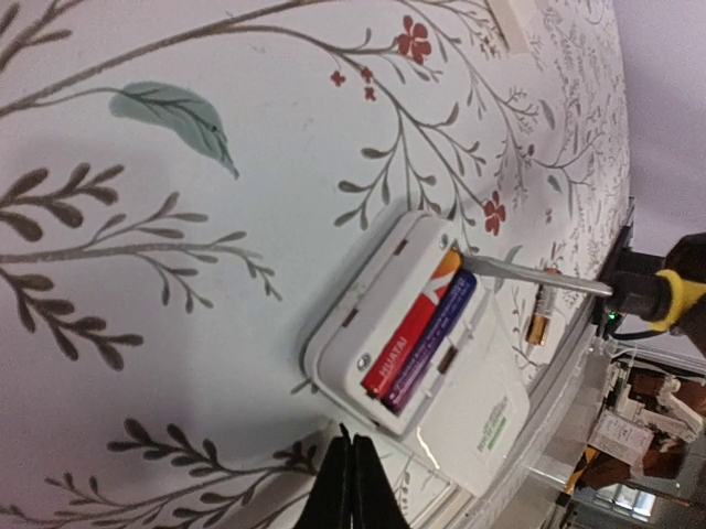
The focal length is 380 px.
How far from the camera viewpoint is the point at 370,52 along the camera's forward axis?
84 millimetres

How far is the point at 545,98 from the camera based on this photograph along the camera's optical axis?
0.167m

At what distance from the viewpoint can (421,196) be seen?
10.6cm

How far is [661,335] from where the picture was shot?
51.4 cm

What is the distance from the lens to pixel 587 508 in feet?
9.474

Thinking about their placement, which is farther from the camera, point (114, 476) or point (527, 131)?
point (527, 131)

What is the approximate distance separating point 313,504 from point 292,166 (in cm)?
6.8

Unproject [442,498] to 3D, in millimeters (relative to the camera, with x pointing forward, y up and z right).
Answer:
(156, -118, 46)

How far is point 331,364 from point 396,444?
59mm

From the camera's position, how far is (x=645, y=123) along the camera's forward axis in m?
0.415

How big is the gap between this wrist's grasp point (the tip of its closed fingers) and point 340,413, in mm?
11

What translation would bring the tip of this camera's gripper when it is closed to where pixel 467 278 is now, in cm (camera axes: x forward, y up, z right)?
(0.7, 4.7, 3.2)

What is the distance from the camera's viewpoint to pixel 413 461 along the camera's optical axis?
12.8 centimetres

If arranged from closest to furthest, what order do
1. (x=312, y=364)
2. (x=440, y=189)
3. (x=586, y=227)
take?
(x=312, y=364) → (x=440, y=189) → (x=586, y=227)

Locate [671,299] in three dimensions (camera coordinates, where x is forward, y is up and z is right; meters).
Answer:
(0.081, -0.011, 0.093)

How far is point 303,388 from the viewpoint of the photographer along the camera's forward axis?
3.42 inches

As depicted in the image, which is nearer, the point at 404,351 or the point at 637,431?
the point at 404,351

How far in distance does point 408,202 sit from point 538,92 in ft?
0.388

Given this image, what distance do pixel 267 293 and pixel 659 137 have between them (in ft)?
2.015

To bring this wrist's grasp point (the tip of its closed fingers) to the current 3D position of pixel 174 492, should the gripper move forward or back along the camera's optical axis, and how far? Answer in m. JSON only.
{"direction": "back", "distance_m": 0.028}

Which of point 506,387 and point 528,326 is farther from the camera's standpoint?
point 528,326

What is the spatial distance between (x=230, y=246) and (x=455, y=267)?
0.057 m

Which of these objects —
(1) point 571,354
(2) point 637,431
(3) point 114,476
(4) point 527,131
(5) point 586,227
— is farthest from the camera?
(2) point 637,431

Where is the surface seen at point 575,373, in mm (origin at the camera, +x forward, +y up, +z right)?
(292, -104, 206)

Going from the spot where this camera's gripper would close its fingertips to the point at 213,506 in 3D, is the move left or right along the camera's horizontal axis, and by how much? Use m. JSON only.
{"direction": "left", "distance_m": 0.033}

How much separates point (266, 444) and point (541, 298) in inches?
6.47

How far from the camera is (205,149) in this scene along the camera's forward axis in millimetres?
63
